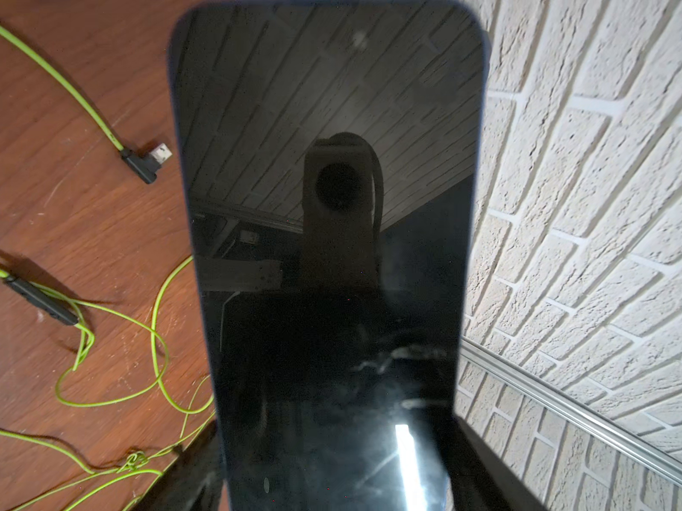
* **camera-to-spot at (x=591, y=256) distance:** 42.5 centimetres
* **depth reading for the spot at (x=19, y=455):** 16.1 centimetres
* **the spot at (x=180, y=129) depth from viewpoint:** 6.2 centimetres
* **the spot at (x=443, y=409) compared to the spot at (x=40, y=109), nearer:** The spot at (x=443, y=409)
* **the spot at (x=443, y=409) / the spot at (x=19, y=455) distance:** 23.9 centimetres
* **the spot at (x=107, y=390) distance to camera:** 18.9 centimetres
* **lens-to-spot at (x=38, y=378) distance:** 15.5 centimetres
